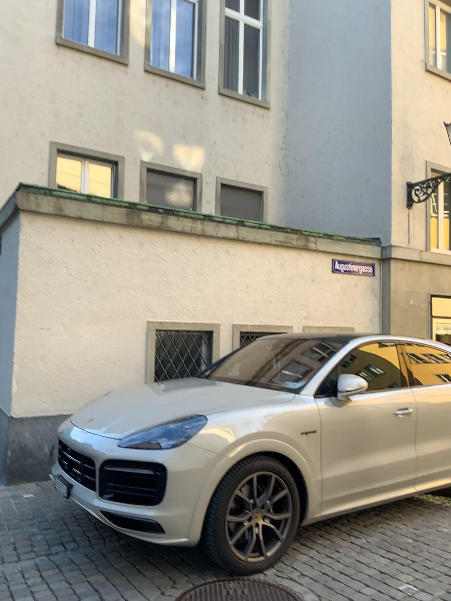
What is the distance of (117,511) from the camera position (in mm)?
3115

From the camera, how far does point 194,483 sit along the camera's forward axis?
3076 millimetres

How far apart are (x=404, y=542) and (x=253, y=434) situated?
5.01ft

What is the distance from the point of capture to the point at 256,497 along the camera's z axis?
3383 millimetres

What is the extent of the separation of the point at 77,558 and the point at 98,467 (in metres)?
0.83

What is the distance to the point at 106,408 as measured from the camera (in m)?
3.89

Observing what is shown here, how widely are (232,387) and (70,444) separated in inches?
50.3

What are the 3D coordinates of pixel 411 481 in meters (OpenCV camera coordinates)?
(1.56, 1.57, 4.18)

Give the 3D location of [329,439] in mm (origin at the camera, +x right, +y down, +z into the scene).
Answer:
(779, 1084, 3732)

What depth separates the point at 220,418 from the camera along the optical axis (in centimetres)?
341

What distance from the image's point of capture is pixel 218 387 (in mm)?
3979

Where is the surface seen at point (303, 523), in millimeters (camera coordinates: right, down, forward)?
(565, 1653, 3596)

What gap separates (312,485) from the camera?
143 inches

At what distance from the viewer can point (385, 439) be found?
4.05m

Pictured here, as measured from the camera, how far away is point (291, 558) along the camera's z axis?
3.49 metres
